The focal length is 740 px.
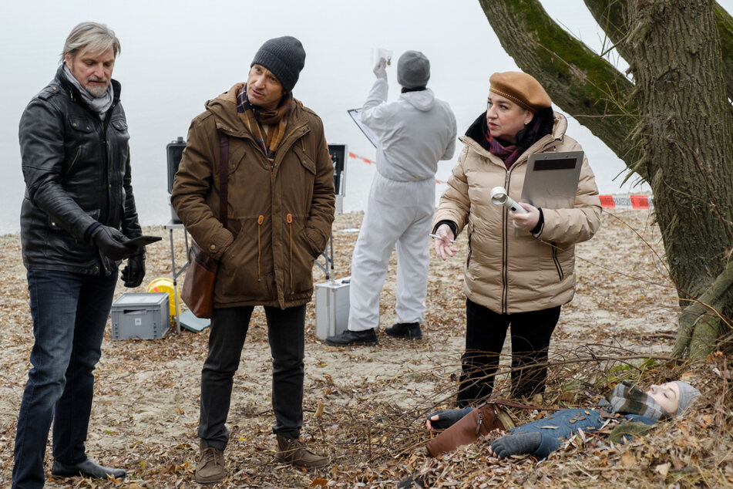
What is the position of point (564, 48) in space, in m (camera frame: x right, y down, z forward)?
(1.22, -1.21, 4.59)

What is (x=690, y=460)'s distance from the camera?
8.04 feet

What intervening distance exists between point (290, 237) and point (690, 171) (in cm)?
202

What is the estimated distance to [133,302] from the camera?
20.3 ft

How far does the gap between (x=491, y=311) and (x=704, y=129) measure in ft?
4.77

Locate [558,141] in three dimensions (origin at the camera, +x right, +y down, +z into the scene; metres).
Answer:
(0.83, -0.45, 3.21)

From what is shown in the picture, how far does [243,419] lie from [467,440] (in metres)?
1.75

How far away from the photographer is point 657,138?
12.2 ft

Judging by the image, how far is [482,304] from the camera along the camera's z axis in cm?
334

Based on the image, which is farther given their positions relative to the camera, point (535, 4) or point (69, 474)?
point (535, 4)

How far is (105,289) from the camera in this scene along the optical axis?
10.6ft

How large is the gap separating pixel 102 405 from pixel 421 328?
2.82m

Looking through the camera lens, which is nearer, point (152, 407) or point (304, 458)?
point (304, 458)

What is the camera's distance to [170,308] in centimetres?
651

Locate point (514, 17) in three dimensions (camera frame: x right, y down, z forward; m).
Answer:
(0.91, -1.40, 4.59)

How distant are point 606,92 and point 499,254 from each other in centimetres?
180

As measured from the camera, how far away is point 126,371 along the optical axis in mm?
5270

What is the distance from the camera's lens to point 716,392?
278cm

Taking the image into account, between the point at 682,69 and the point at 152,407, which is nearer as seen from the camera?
the point at 682,69

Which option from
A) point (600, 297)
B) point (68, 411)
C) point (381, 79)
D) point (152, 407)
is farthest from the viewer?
point (600, 297)

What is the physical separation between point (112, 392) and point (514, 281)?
2.87m

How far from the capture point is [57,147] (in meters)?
2.91

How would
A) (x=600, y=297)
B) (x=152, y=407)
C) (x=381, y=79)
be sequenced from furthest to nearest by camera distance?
(x=600, y=297) → (x=381, y=79) → (x=152, y=407)
